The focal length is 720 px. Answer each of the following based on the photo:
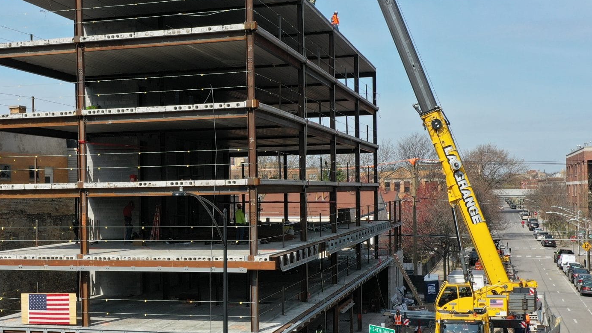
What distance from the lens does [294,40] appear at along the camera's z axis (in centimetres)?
3867

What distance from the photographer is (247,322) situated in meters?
25.0

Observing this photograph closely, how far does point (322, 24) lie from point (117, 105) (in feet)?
34.7

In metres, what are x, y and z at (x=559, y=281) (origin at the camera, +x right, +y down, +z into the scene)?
(25.17, 11.15, 72.04)

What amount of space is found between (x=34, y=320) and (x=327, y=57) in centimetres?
2545

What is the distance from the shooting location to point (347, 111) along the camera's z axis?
50446 millimetres

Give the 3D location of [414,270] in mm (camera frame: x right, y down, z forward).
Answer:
(10308, 9195, 64103)

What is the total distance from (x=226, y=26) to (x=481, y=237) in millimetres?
16976

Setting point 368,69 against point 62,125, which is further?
point 368,69

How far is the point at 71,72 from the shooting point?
3146 cm

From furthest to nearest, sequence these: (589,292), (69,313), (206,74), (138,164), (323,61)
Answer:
(589,292) > (323,61) > (138,164) > (206,74) > (69,313)

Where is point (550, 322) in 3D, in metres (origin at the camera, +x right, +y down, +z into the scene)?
(12.73, 7.94, 37.47)

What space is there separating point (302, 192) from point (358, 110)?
16048mm

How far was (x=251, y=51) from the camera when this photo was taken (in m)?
23.9

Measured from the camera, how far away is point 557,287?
67417mm

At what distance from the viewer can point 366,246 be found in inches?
2215

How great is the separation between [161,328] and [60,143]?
56.7 ft

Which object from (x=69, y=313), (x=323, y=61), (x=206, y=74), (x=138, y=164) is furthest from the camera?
(x=323, y=61)

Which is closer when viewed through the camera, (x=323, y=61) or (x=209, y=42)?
(x=209, y=42)

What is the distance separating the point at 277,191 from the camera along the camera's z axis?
34.6 meters

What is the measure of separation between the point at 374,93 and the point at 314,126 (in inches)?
751

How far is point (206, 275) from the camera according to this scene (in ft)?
131

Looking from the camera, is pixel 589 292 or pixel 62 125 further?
pixel 589 292
